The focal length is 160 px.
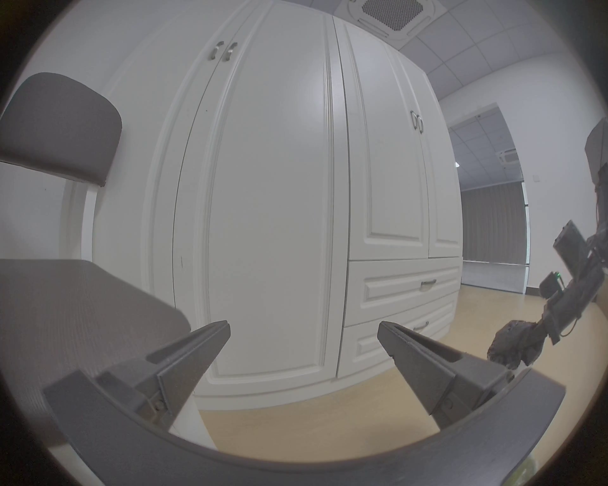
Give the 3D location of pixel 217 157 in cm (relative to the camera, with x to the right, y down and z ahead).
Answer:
(-18.5, -18.5, 30.2)

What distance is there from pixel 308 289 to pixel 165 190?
0.382m

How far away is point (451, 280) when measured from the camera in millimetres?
629

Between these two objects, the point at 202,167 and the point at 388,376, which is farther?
the point at 388,376

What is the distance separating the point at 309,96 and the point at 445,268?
86.0cm

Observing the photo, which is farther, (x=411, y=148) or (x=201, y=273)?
(x=411, y=148)

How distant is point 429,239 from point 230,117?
29.77 inches

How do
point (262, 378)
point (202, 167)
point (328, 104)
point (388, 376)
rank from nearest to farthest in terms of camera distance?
point (202, 167) → point (262, 378) → point (328, 104) → point (388, 376)

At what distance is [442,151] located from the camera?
2.039 feet

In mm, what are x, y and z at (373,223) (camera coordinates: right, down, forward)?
(196, -56, 439)

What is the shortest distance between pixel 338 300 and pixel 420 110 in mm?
977

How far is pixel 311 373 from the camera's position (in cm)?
38.2

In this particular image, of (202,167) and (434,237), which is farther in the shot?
(434,237)

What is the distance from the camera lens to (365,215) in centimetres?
42.9

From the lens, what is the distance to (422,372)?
0.047 meters

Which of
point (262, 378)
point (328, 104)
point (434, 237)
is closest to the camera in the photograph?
point (262, 378)

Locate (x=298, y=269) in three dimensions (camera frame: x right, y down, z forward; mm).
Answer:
(-11, 59, 368)

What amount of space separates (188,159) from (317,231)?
1.083 feet

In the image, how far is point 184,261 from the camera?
0.939ft

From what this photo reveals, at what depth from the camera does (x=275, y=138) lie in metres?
0.344

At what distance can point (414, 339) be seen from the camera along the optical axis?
60mm

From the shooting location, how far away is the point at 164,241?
271mm

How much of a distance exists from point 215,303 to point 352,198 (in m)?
0.412
